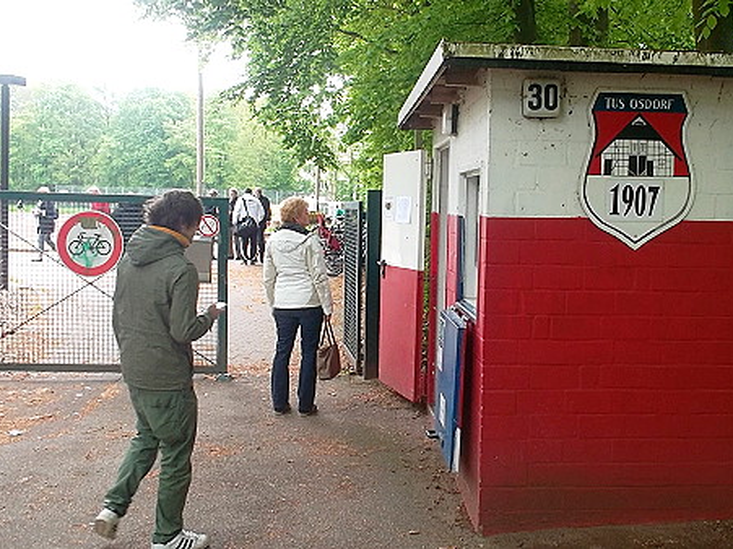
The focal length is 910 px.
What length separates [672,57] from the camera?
4501 mm

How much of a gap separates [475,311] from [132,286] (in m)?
1.95

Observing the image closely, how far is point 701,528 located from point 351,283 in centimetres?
521

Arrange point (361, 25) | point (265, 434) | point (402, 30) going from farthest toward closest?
point (361, 25), point (402, 30), point (265, 434)

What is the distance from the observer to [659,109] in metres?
4.77

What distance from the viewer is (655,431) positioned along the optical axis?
4.93 m

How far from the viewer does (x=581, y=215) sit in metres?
4.80

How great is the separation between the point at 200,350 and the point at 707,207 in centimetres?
610

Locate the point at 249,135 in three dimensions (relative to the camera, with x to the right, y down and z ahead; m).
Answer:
(-7.65, -9.10, 60.15)

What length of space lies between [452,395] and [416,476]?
3.60ft

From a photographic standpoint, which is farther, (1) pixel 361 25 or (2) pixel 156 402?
(1) pixel 361 25

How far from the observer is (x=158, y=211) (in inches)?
184

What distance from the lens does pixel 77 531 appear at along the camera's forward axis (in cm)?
505

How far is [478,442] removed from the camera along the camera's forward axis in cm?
487

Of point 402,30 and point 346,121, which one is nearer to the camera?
point 402,30

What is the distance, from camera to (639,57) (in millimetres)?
4495

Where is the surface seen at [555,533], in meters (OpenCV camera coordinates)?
(1.02, 1.40, 4.90)

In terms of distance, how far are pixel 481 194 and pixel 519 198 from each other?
0.75 ft

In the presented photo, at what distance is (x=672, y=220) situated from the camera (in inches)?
190

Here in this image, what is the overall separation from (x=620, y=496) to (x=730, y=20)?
369cm

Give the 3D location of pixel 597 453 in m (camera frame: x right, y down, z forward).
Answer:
(1.25, 0.97, 4.92)

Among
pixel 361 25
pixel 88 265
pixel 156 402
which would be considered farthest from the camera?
pixel 361 25

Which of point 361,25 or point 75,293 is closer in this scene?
point 75,293
